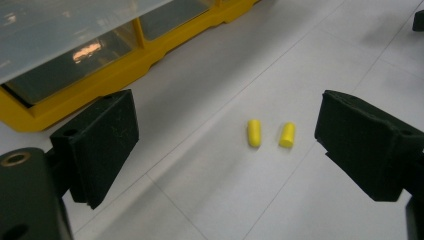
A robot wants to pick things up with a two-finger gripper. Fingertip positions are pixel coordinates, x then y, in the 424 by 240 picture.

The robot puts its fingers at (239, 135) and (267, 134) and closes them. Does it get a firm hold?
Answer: Yes

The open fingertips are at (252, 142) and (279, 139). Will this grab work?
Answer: No

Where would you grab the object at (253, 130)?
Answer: [[236, 135], [270, 135]]

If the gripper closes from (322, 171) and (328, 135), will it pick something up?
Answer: No

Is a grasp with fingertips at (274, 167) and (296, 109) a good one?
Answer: Yes

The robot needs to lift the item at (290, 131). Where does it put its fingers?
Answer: [[270, 129], [304, 143]]

